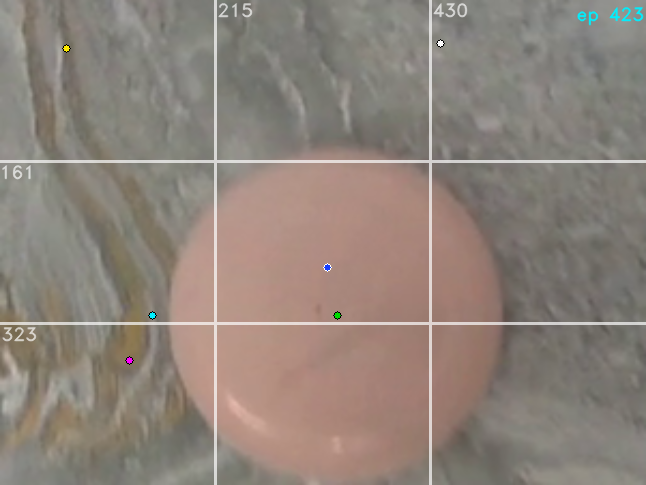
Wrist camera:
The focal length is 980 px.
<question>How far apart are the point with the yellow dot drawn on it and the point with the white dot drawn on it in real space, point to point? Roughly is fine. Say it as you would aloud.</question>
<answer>six centimetres</answer>
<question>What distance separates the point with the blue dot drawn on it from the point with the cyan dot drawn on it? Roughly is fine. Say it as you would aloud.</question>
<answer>three centimetres</answer>
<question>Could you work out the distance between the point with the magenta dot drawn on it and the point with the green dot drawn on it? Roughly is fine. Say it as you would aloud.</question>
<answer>four centimetres</answer>
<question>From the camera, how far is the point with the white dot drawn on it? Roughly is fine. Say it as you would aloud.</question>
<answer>sixteen centimetres</answer>
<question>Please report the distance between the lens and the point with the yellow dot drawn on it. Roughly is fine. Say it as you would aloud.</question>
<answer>seventeen centimetres</answer>
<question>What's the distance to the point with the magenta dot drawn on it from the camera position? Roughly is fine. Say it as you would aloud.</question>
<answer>seventeen centimetres</answer>
